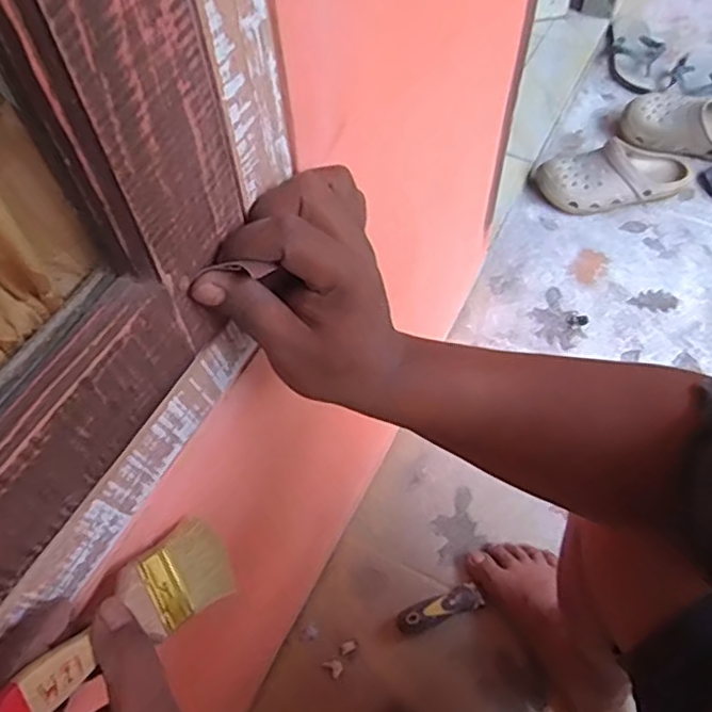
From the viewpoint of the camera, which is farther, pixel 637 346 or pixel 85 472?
pixel 637 346

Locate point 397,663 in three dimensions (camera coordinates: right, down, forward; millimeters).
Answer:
(51, 384, 809)

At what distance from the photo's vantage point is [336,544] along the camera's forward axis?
0.893 meters

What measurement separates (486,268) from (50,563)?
94.3 centimetres

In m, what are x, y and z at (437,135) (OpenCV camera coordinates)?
(0.105, -0.285, 0.838)

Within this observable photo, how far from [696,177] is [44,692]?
1.307m

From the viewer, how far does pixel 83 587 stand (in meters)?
0.331

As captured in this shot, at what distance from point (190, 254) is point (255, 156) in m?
0.060

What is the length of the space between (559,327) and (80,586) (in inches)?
34.78

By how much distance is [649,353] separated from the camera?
3.368 feet

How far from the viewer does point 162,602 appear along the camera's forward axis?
0.343 m

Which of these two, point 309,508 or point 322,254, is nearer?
point 322,254

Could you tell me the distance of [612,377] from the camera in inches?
15.24

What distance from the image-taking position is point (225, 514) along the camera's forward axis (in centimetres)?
84.9

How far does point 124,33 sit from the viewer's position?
0.718ft

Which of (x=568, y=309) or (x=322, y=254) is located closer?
(x=322, y=254)

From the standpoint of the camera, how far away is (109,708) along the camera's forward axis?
0.944 feet

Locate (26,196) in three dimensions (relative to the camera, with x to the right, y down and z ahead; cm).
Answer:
(-13.1, -6.3, 25.7)

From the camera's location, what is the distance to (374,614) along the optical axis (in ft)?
2.764

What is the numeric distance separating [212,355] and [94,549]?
0.117 meters

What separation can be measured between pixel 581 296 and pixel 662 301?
0.131 m

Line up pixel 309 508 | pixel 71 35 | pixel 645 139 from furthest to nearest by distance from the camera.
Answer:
pixel 645 139, pixel 309 508, pixel 71 35

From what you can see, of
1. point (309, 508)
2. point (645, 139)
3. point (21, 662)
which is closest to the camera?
point (21, 662)
